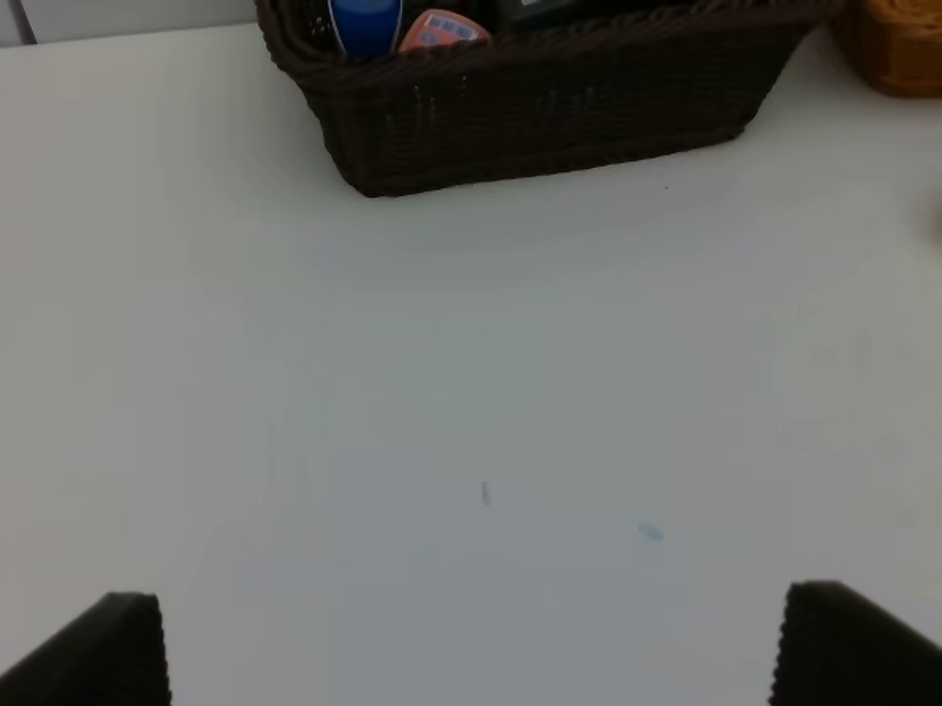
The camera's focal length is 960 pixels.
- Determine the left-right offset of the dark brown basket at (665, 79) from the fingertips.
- My estimate is 10.5 centimetres right.
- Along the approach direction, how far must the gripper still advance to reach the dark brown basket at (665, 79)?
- I'd say 38.0 centimetres.
